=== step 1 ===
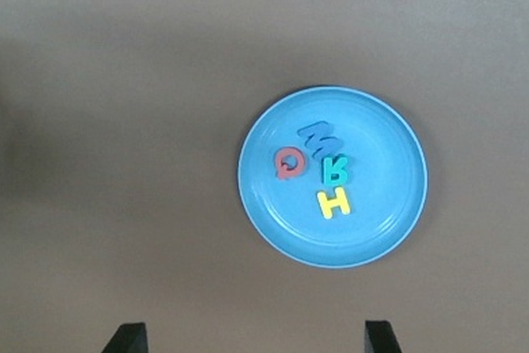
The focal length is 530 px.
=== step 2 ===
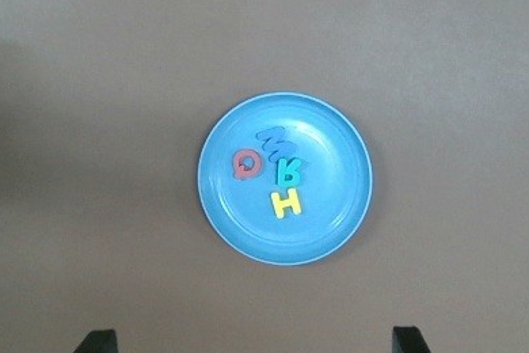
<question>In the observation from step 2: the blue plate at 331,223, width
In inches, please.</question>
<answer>8</answer>
